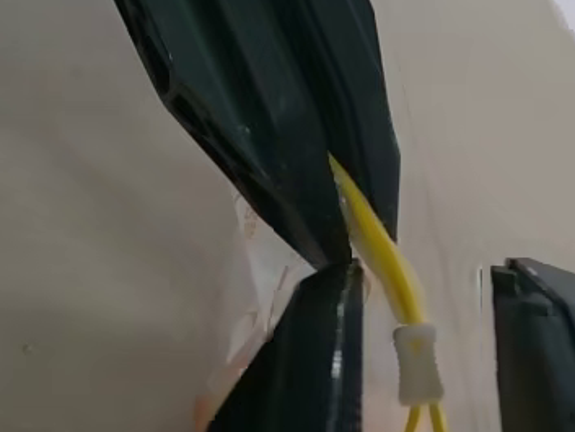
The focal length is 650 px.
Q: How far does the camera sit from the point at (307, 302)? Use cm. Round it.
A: About 8 centimetres from the camera.
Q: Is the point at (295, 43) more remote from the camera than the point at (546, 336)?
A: Yes
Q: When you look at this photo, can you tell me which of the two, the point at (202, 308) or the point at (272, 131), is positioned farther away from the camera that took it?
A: Farther: the point at (202, 308)
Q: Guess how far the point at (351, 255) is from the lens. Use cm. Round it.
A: It's roughly 10 centimetres from the lens.
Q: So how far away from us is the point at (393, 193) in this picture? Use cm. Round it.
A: It's about 11 centimetres away.
